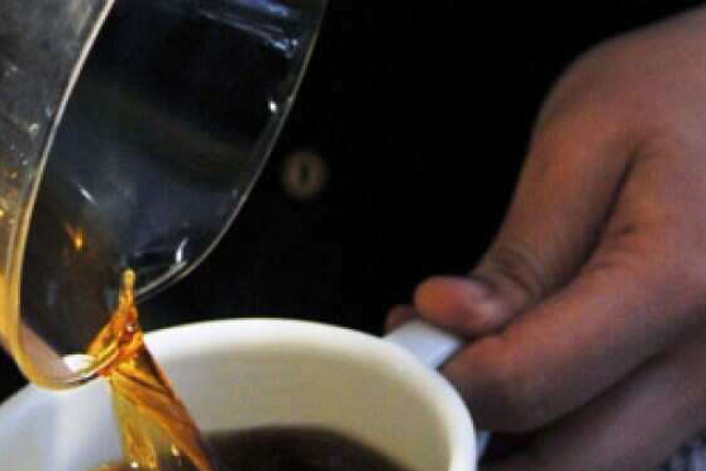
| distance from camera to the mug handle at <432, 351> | 20.4 inches |
